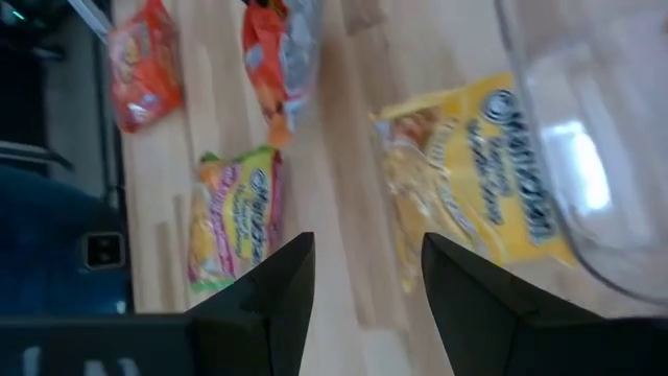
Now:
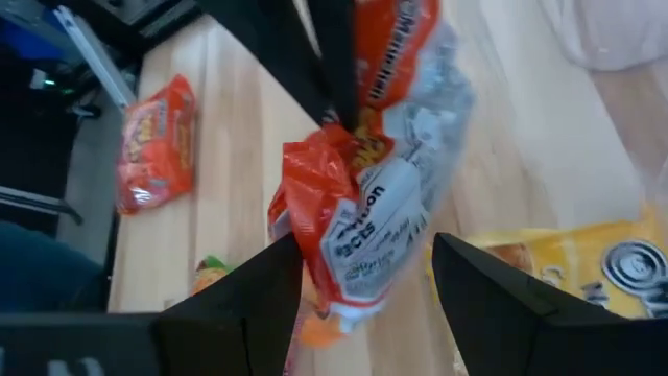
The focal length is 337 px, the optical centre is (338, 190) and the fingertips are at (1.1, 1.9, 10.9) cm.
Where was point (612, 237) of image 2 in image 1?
[487, 87]
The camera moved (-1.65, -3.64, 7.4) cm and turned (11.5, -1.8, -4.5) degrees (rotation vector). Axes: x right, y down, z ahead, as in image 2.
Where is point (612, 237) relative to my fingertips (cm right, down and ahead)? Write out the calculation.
Match in image 1: (487, 87)
Lens distortion: small
With the camera's turn undone = (487, 87) rotated by (-11.5, 1.8, 4.5) degrees = (499, 169)
Parallax in x = 499 - 612 = -113 px
Pixels from centre = 499 - 338 = 161 px
Depth = (focal length × move right - pixels from centre × move ahead) / parallax = (337 × (-1.65) - 161 × 7.4) / (-113) = (-556.05 - 1191.4) / (-113) = -1747.45 / (-113) = 15.5 cm
Right of the camera ≈ 12.8 cm
Down from the camera ≈ 2.2 cm
From the fingertips = (right, down, depth) - fingertips = (12.8, 2.2, 15.5) - (1.1, 1.9, 10.9) = (11.7, 0.3, 4.6) cm
Between the fingers? no
